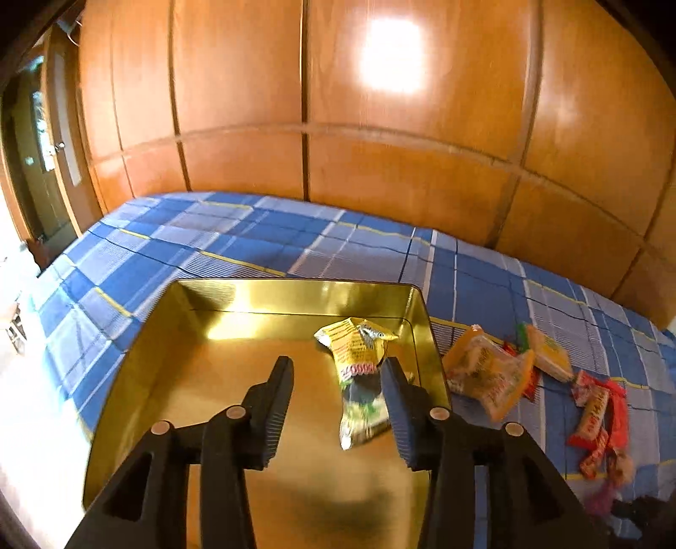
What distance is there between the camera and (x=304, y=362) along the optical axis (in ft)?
0.804

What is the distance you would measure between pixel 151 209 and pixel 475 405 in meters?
0.772

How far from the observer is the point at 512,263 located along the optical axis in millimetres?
378

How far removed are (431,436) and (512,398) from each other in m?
0.172

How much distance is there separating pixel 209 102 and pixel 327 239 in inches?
17.42

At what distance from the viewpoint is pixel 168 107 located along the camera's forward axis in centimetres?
43.3

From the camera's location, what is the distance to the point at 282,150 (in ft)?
1.501

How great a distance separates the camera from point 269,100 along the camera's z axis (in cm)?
38.8

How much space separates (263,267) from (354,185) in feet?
0.801

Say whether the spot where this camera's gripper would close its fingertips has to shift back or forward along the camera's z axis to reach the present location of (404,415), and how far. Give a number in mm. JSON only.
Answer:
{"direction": "back", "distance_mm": 54}

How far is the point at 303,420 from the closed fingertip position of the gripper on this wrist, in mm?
107

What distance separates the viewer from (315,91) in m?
0.355

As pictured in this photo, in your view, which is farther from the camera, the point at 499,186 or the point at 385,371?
the point at 499,186

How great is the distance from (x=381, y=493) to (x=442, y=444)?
14.7cm

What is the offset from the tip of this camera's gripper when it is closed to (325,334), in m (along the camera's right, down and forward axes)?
(-0.009, 0.003, 0.114)

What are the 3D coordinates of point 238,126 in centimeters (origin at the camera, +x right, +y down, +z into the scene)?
(-21.1, -36.1, 44.3)

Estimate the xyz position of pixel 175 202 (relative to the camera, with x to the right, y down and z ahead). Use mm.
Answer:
(-412, -235, 540)

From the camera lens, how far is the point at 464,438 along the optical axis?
61 mm

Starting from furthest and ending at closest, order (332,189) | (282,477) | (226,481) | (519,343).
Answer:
(332,189)
(519,343)
(282,477)
(226,481)

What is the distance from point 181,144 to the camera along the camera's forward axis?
1.667ft

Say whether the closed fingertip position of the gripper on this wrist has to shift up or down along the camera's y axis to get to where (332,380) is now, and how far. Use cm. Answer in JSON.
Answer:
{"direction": "down", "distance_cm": 4.5}

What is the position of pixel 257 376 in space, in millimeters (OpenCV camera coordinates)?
(-75, 79, 231)

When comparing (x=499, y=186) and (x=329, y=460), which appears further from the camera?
(x=499, y=186)

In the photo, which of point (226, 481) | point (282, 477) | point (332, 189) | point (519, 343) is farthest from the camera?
point (332, 189)

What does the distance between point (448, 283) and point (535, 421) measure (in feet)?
0.700

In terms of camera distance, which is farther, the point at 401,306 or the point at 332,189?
the point at 332,189

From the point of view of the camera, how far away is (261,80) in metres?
0.360
